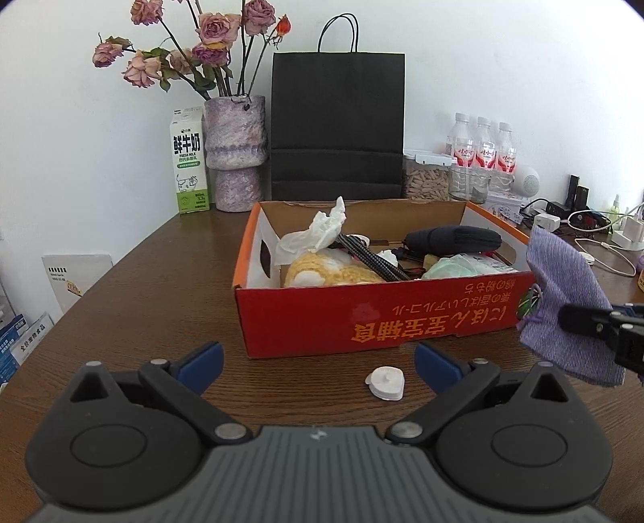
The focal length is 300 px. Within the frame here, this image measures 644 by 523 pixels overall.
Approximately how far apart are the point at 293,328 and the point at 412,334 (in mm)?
102

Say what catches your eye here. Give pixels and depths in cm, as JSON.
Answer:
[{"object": "box", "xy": [362, 322], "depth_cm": 23.0}, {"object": "milk carton", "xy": [188, 161], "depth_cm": 56.3}, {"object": "black paper bag", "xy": [338, 124], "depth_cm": 51.6}, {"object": "small white round cap", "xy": [384, 382], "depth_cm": 20.7}]

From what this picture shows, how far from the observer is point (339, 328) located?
23.0cm

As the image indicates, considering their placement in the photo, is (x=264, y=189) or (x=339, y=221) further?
(x=264, y=189)

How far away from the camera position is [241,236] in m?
0.485

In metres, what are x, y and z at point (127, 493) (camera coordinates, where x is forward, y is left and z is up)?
(0.033, 0.034, -0.039)

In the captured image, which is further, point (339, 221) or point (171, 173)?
point (171, 173)

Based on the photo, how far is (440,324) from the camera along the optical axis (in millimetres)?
243

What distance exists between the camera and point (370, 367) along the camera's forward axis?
0.234 metres

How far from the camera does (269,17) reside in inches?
14.43

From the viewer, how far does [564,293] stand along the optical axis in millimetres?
153

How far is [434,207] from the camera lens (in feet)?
1.418

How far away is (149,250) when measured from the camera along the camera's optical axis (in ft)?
1.447

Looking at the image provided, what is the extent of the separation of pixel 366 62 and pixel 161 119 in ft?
1.640

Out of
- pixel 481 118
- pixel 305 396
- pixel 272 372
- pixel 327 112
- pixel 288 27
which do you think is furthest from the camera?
pixel 481 118

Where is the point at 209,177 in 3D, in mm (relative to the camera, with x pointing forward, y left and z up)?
(609, 242, 202)

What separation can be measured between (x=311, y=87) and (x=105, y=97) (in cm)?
58.6

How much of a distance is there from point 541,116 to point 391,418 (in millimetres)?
818
